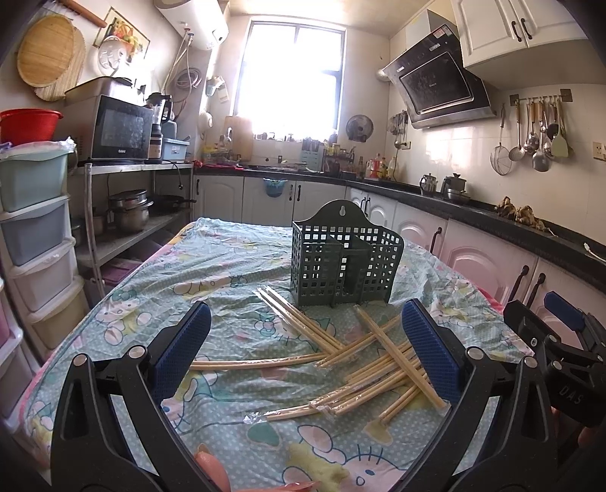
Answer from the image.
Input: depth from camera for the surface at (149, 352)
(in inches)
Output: around 2.4 inches
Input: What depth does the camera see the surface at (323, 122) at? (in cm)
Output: around 227.3 centimeters
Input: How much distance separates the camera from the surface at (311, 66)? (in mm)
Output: around 2087 millimeters
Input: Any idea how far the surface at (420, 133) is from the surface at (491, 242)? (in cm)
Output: around 155.4 centimeters
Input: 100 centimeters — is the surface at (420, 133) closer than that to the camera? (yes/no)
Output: no
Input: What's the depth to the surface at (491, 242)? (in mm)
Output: around 501 millimeters
